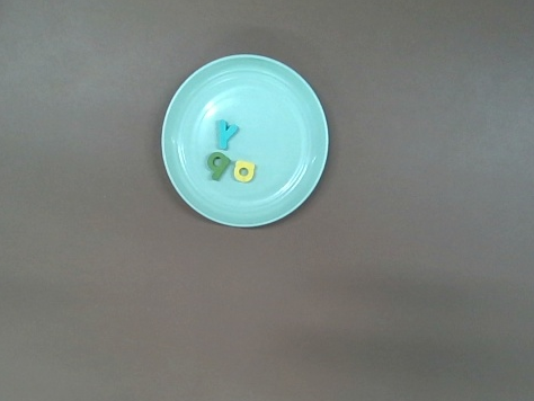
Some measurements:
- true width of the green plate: 7.8 in.
